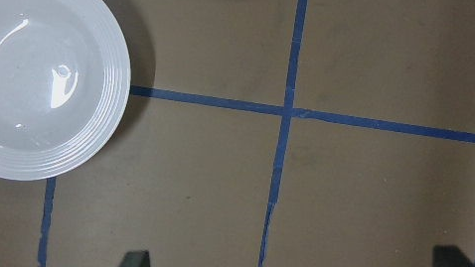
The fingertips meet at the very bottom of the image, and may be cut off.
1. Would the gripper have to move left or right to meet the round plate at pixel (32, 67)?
left
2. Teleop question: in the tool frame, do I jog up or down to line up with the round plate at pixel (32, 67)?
up
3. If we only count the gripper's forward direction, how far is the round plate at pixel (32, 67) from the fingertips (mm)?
342
